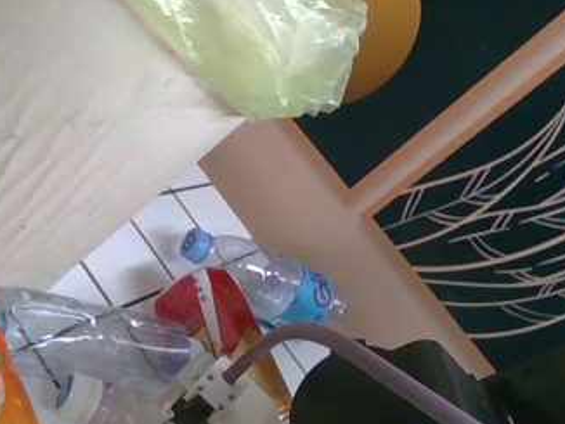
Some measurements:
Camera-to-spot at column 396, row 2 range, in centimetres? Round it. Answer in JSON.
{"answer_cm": 80}
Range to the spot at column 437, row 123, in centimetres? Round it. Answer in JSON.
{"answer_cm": 80}
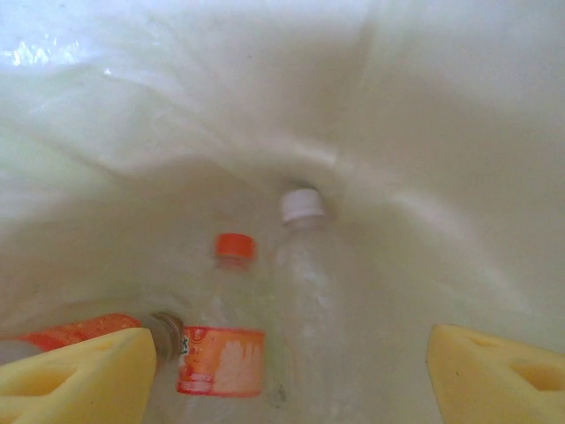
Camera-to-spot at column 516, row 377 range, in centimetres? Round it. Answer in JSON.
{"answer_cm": 6}
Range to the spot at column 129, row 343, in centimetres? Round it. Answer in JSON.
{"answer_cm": 8}
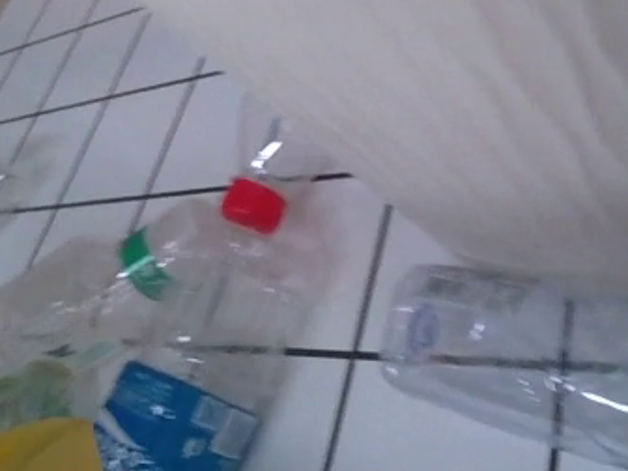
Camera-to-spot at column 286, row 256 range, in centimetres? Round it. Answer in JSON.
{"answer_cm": 39}
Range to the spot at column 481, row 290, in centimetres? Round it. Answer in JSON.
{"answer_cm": 32}
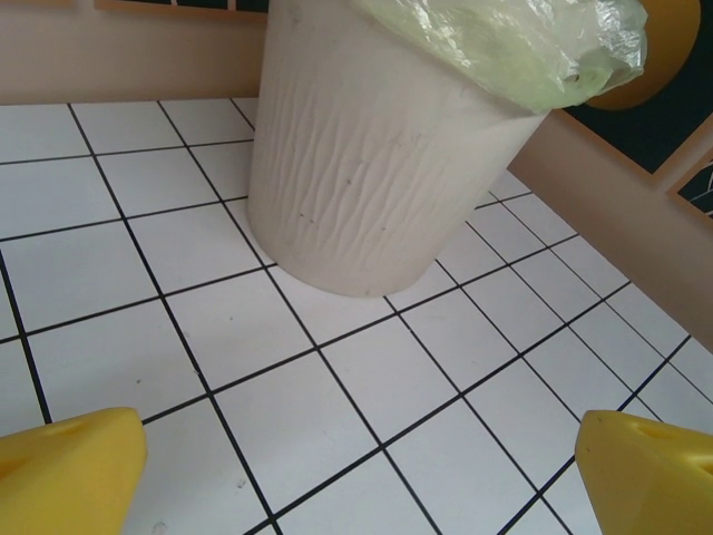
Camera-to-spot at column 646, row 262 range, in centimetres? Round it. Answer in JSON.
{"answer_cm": 67}
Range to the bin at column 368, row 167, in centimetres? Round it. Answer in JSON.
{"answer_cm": 32}
